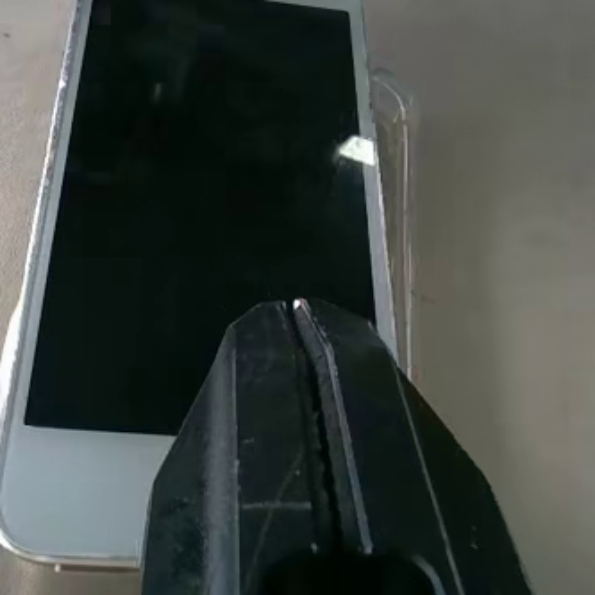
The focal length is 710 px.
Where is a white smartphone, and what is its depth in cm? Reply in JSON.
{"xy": [211, 179], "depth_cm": 11.8}
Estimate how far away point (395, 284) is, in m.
0.125
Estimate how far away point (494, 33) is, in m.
0.158
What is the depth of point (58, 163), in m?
0.116
